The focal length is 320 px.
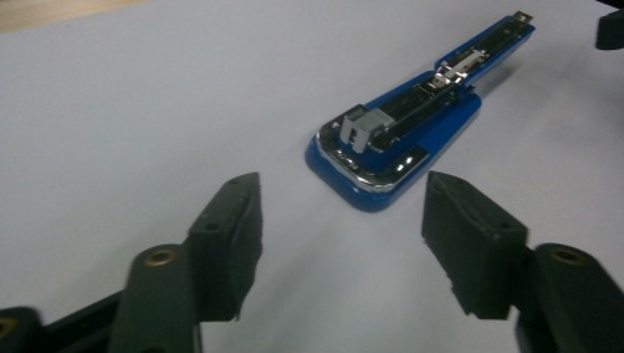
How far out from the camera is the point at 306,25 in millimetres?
280

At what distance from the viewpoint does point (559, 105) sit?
251 mm

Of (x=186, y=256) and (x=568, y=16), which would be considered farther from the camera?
(x=568, y=16)

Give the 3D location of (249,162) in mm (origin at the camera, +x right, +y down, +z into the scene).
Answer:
(-36, -8, 183)

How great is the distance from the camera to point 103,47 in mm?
231

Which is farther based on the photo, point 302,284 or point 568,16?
point 568,16

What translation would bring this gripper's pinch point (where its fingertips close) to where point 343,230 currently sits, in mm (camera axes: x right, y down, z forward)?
(6, 20, 49)

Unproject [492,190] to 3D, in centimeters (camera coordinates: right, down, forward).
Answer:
(10.7, 0.8, 18.9)

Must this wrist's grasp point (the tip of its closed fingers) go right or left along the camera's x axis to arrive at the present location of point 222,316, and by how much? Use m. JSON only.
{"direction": "left", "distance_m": 0.030}

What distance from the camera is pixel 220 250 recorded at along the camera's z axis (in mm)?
68

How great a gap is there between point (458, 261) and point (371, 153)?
3.60 inches

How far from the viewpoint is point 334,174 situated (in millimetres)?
171

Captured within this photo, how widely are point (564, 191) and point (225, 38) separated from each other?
26.1 centimetres

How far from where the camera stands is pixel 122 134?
0.185 meters

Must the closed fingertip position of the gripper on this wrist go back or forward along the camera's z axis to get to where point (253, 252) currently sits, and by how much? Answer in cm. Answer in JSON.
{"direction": "back", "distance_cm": 2.9}

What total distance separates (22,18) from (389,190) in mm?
343

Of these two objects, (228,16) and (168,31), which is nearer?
(168,31)

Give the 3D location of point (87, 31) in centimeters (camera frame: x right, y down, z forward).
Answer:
(-17.0, -11.0, 24.0)

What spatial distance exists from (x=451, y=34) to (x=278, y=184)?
238 mm

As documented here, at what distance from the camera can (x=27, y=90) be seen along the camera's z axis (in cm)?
19.7

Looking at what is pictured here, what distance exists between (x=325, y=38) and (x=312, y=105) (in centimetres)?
8.7

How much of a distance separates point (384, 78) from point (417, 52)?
55mm

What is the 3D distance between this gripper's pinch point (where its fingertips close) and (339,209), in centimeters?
5.7

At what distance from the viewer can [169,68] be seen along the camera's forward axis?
0.225 metres

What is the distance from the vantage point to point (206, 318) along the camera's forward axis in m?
0.072

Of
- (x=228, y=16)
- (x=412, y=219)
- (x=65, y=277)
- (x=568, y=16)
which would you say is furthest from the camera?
(x=568, y=16)

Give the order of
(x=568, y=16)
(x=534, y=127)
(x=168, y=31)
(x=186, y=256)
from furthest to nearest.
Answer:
1. (x=568, y=16)
2. (x=168, y=31)
3. (x=534, y=127)
4. (x=186, y=256)
